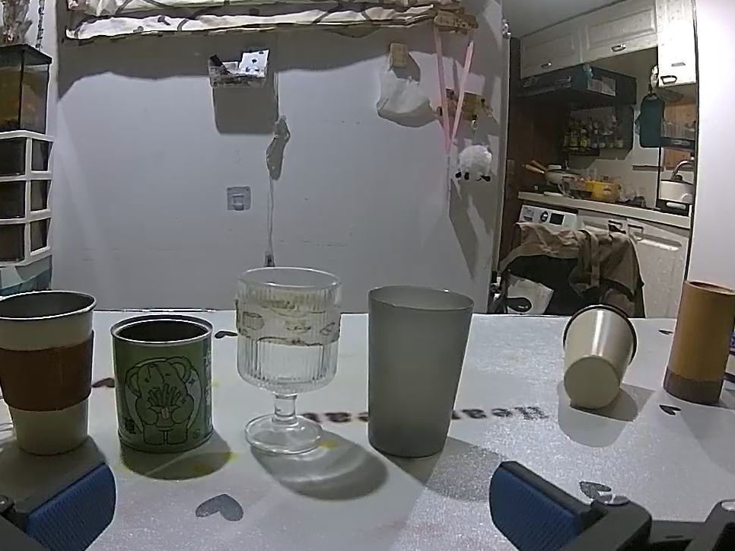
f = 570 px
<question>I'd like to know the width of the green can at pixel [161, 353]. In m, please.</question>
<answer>The breadth of the green can at pixel [161, 353] is about 0.066 metres.</answer>
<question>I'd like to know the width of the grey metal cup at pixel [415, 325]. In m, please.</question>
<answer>The breadth of the grey metal cup at pixel [415, 325] is about 0.064 metres.</answer>
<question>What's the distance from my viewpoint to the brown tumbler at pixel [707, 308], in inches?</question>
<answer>The camera sees the brown tumbler at pixel [707, 308] at a depth of 18.3 inches.</answer>
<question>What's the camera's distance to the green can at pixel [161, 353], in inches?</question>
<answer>From where the picture was taken, the green can at pixel [161, 353] is about 14.4 inches away.</answer>
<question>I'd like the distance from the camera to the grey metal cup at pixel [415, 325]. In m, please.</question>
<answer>In this image, the depth of the grey metal cup at pixel [415, 325] is roughly 0.362 metres.</answer>
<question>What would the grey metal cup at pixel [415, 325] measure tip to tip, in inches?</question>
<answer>The object referred to as the grey metal cup at pixel [415, 325] is roughly 4.8 inches long.</answer>
